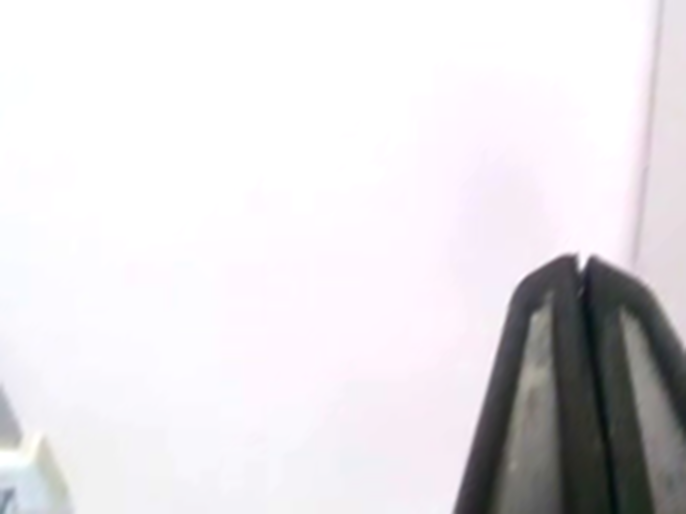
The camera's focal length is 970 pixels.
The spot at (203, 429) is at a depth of 88.2 cm.
